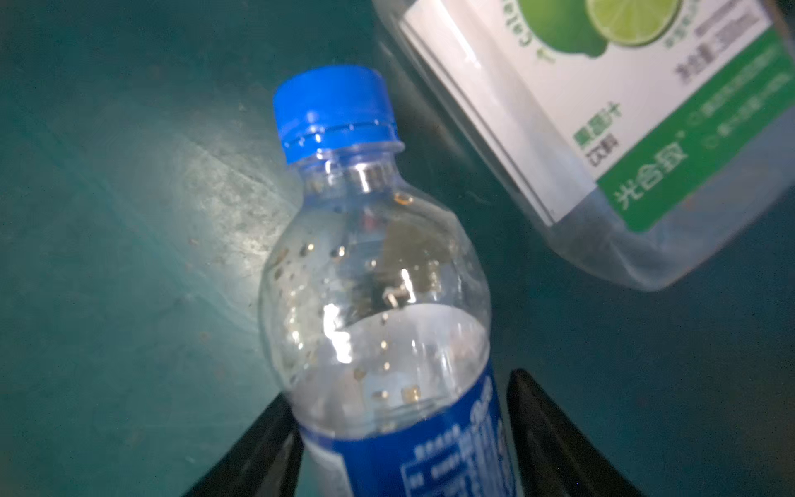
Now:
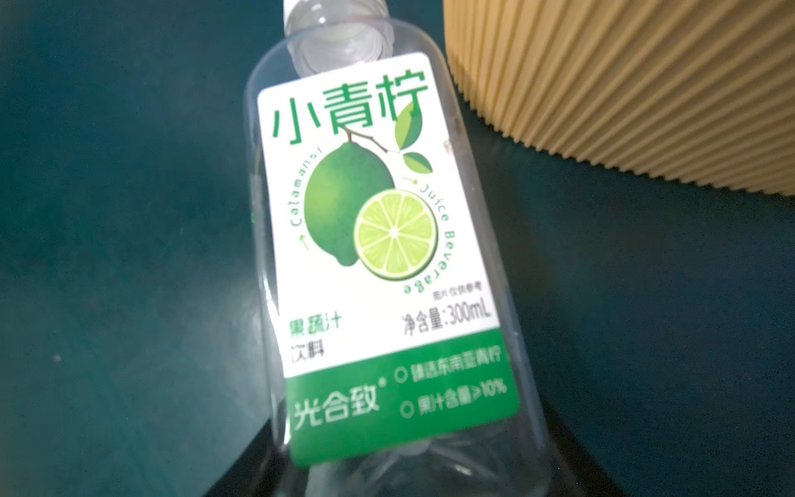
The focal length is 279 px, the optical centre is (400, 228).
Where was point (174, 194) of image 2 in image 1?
out of view
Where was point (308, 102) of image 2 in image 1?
out of view
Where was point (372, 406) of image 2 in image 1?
moved
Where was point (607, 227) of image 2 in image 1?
out of view
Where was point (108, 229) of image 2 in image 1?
out of view
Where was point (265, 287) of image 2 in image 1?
moved
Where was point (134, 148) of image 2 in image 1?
out of view
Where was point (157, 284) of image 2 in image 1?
[76, 16]
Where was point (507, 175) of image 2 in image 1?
out of view
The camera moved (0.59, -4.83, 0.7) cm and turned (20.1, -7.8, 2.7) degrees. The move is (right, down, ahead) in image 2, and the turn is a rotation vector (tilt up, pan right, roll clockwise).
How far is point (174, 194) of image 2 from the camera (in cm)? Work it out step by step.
In image 1: out of view, so can't triangulate
Depth ≈ 13.3 cm
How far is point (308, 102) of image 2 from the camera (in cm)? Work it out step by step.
In image 1: out of view, so can't triangulate
Depth ≈ 8.2 cm
